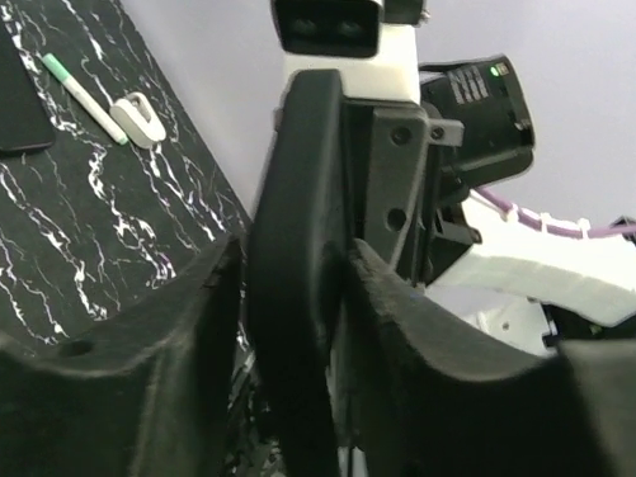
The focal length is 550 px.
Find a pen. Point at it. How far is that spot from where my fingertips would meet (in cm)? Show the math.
Where the fingertips would meet: pixel (289, 243), depth ≈ 14.9 cm
Pen: pixel (52, 64), depth ≈ 57.3 cm
Ahead = object depth - fingertip depth = 57.3 - 14.9 = 42.4 cm
Right of the fingertips ≈ -25.5 cm
Down from the fingertips ≈ -13.7 cm
Straight-line distance = sqrt(ahead^2 + right^2 + down^2) = sqrt(42.4^2 + (-25.5)^2 + (-13.7)^2) = 51.3 cm
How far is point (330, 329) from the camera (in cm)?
11.5
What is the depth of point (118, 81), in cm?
67.5
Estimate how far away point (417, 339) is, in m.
0.077
